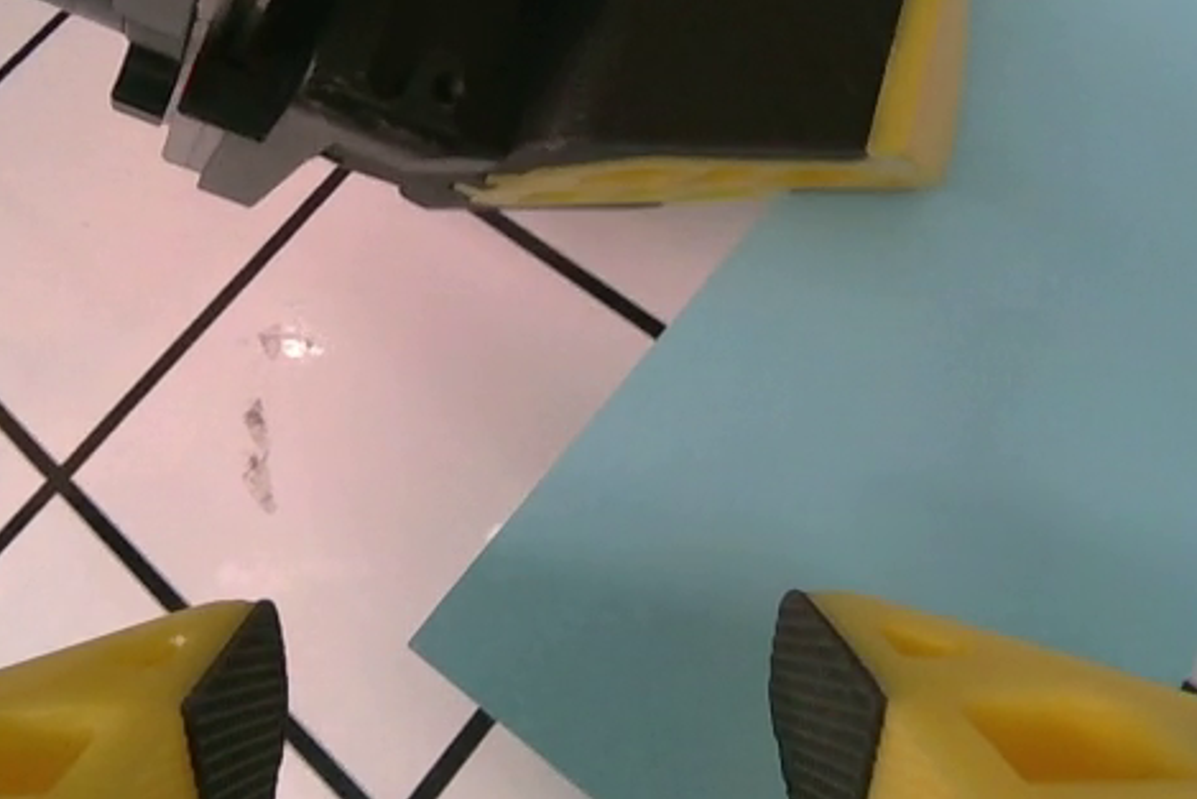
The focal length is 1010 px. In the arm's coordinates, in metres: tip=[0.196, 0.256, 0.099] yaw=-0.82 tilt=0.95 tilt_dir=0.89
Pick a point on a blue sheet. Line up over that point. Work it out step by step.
Blue sheet: at (1014, 402)
Where the gripper would land: (629, 715)
Offset right in the image ≈ 0.073 m
Offset up in the image ≈ 0.050 m
Image right, in the arm's axes = (cos(yaw), sin(yaw)) = (cos(-0.82), sin(-0.82)) = (0.682, -0.731)
Image up, in the arm's axes = (-sin(yaw), cos(yaw)) = (0.731, 0.682)
Move = offset right * image right + offset up * image up = 0.073 * (0.682, -0.731) + 0.050 * (0.731, 0.682) = (0.086, -0.019) m
New position = tip + move = (0.196, 0.256) + (0.086, -0.019) = (0.282, 0.237) m
Distance to move = sqrt(0.086^2 + (-0.019)^2) = 0.088 m
Lined up already (within 0.02 m)? 0.088 >= 0.02, so no
